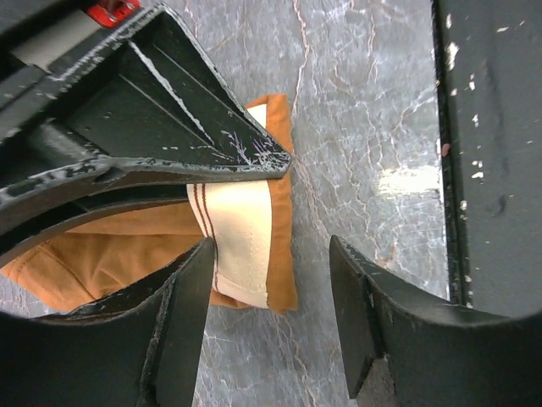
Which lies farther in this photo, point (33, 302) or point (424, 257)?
point (33, 302)

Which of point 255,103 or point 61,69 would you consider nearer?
point 61,69

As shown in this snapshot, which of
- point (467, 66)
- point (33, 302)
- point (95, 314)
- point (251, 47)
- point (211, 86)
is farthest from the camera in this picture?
point (33, 302)

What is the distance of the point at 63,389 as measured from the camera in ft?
0.163

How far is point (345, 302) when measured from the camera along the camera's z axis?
116 millimetres

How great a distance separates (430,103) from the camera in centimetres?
15.8

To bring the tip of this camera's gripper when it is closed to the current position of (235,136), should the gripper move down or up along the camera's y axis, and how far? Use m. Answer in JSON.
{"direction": "up", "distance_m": 0.046}

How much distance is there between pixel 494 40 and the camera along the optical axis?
151 millimetres

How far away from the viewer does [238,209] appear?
0.451ft

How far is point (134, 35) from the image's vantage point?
10.5 centimetres

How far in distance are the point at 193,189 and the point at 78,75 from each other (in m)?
0.059

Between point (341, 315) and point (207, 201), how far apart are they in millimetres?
69

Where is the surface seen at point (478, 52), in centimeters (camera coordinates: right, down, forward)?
(9.4, -7.1, 15.3)

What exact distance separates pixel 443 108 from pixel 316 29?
81 millimetres

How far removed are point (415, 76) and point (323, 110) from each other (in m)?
0.047

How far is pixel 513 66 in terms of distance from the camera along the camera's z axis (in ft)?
0.482

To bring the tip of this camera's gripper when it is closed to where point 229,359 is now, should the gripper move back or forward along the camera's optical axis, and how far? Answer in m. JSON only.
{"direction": "forward", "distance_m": 0.026}

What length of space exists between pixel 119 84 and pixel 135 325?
8.1 centimetres

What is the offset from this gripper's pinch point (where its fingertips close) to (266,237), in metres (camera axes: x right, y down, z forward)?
(-0.002, -0.005, -0.012)

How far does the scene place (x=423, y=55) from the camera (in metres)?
0.162

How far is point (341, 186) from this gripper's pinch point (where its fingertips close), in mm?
48

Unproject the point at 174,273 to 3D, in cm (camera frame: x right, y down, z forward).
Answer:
(-3.1, 2.1, 10.1)

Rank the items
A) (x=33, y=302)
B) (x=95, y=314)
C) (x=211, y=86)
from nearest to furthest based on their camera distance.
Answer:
(x=95, y=314)
(x=211, y=86)
(x=33, y=302)

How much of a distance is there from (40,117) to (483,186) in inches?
6.49

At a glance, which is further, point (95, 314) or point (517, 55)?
point (517, 55)

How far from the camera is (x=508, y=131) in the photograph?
14.5 cm

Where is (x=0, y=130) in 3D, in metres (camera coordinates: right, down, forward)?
(-0.064, -0.017, 0.076)
